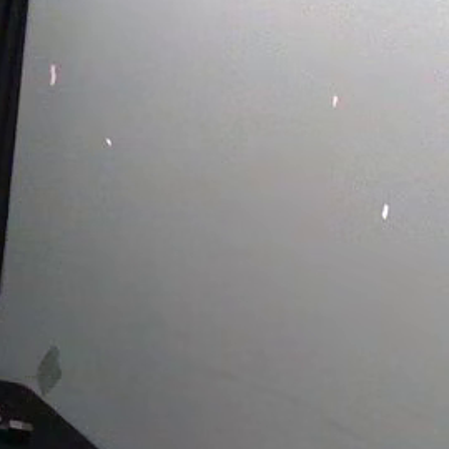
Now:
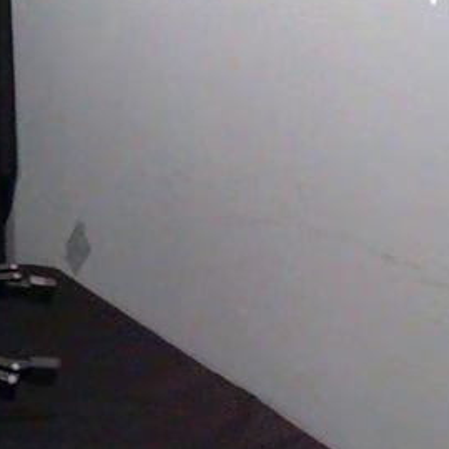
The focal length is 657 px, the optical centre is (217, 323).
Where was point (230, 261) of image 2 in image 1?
[193, 407]
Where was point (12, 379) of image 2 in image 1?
out of view
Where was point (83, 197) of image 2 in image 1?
[61, 324]
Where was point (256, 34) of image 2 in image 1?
[234, 213]
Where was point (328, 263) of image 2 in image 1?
[282, 423]
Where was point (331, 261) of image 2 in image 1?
[285, 422]
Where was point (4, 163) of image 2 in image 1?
out of view
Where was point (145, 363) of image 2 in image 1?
out of view
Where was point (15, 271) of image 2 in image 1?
out of view
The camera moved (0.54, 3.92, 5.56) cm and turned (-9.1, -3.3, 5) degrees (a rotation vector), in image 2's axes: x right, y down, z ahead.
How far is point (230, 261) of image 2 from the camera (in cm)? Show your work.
Same point in image 1: (193, 407)
Lens distortion: small
Without the rotation = (193, 407) rotated by (9.1, 3.3, -5) degrees = (234, 302)
Disparity in y = 302 − 261 = 41 px
Pixels from centre = 302 − 323 = -21 px
Depth = (focal length × move down − pixels from centre × move ahead) ÷ disparity = (657 × 3.92 − (-21) × 5.56) ÷ 41 = (2575.44 − (-116.76)) ÷ 41 = 2692.2 ÷ 41 = 65.7 cm
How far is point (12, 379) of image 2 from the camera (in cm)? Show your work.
Same point in image 1: out of view, so can't triangulate
Estimated depth ≈ 38.5 cm
